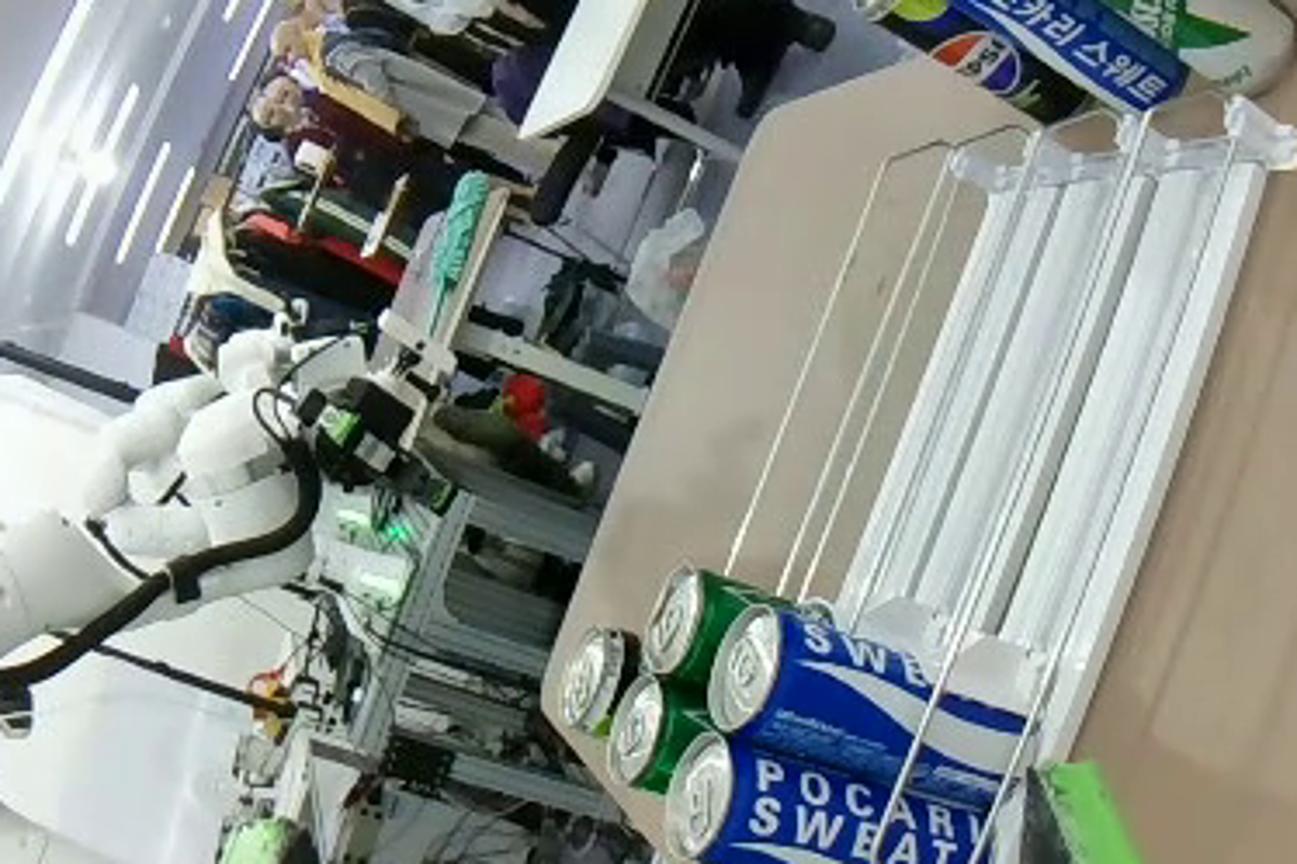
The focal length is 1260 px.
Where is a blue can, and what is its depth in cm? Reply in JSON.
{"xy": [750, 813], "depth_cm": 46.3}
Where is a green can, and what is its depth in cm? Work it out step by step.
Position in the image: (660, 720)
Endpoints: (631, 782), (683, 691)
Size in pixels = sqrt((683 - 631)^2 + (782 - 691)^2) = 105 px
True size ≈ 4.6 cm
Distance from the camera = focal length * true size / size in pixels = 1260 * 4.6 / 105 = 55.2 cm
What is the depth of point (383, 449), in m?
0.996
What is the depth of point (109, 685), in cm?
260.6
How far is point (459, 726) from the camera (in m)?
2.883
